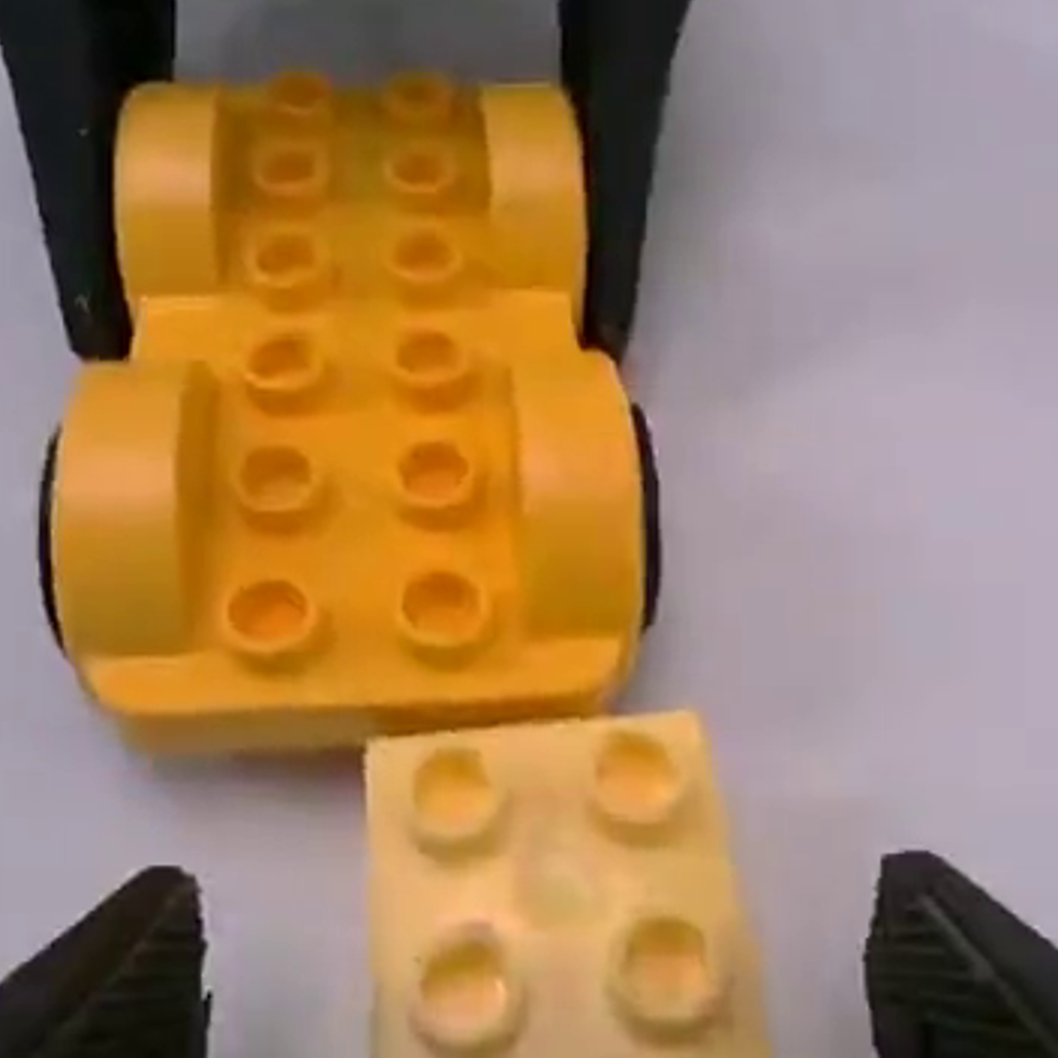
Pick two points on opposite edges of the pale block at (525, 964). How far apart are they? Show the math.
Actual span ≈ 3.1 cm
Endpoints: (372, 971), (757, 955)
Span in pixels = √((757 - 372)² + (971 - 955)²) = 385 px
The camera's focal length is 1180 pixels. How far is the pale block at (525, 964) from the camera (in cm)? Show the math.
Distance from the camera = focal length · actual span / span in pixels = 1180 · 3.1 / 385 = 9.5 cm
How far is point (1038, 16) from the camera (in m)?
0.221
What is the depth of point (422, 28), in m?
0.214
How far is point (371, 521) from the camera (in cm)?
12.2
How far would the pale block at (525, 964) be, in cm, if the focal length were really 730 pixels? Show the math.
Distance from the camera = focal length · actual span / span in pixels = 730 · 3.1 / 385 = 5.9 cm
